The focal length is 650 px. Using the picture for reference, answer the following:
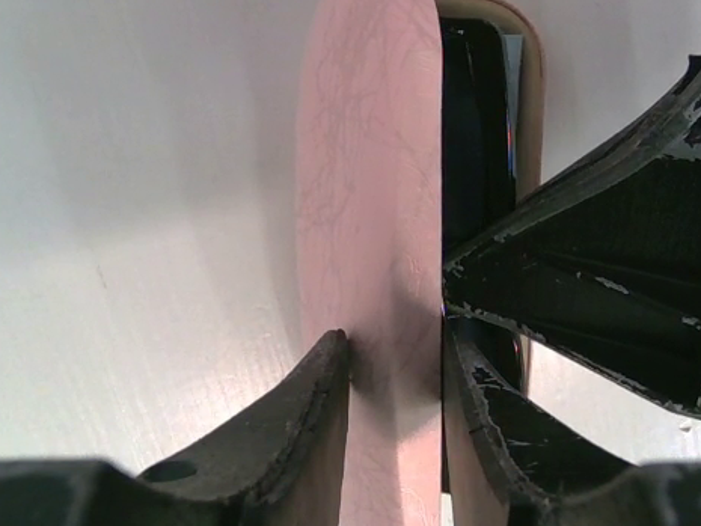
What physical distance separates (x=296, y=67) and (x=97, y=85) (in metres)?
0.056

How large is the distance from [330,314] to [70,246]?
96 millimetres

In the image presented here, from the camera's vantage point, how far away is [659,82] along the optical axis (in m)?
0.213

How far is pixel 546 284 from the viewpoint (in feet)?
0.529

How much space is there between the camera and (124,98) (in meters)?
0.193

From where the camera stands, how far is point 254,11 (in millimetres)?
191

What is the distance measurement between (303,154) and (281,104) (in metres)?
0.053

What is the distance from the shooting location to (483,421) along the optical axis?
0.294 feet

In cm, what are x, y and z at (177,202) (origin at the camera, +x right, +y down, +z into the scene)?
(-5.2, -1.8, 20.2)

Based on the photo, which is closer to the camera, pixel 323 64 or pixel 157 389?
pixel 323 64

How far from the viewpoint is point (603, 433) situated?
245 millimetres

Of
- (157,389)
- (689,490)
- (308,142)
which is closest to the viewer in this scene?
(689,490)

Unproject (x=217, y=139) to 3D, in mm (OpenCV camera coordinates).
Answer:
(-39, -37, 199)

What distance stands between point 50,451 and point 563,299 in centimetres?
16.8

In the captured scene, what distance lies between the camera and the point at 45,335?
20.7 centimetres

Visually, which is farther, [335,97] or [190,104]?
[190,104]

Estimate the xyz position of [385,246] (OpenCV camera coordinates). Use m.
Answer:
(0.007, -0.003, 0.131)

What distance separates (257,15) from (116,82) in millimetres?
44

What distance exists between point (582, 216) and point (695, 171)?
29 mm

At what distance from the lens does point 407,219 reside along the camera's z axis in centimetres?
12.9

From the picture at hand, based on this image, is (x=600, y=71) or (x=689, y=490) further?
(x=600, y=71)

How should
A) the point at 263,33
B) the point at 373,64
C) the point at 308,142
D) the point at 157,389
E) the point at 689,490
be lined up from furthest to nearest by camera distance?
the point at 157,389, the point at 263,33, the point at 308,142, the point at 373,64, the point at 689,490

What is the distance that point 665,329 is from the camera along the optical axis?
14.4 cm
